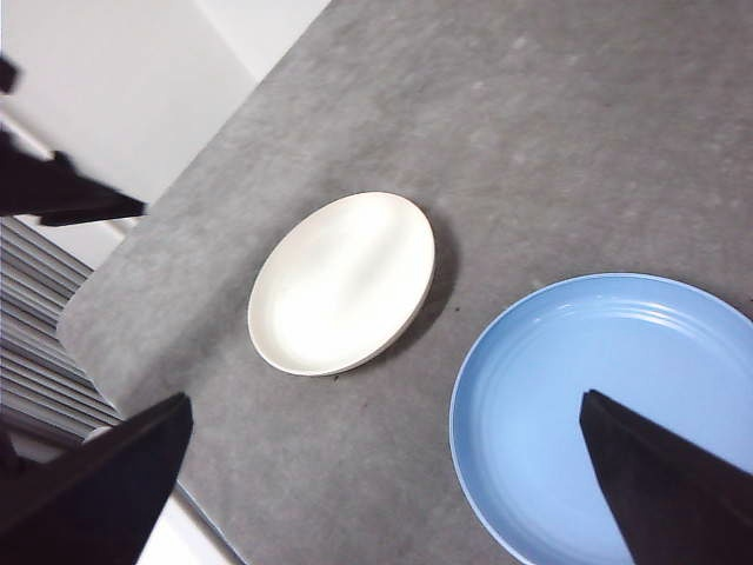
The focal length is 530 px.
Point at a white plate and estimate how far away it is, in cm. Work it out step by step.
Position in the image: (341, 283)
Opposite edges: (263, 357), (423, 214)
Size in pixels = √((423 − 263)² + (357 − 214)²) = 215 px
Real size ≈ 19.5 cm
Distance from the camera = focal length × real size / size in pixels = 530 × 19.5 / 215 = 48.1 cm
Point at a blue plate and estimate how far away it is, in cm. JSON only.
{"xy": [635, 365], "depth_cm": 34.9}
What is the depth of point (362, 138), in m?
0.638
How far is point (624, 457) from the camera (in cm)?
10.3
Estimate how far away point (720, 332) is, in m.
0.327
